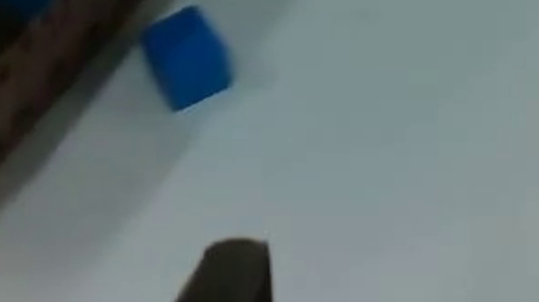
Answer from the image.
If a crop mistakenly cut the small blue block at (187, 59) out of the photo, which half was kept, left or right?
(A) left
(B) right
(B) right
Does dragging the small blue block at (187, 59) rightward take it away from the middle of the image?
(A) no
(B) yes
(A) no
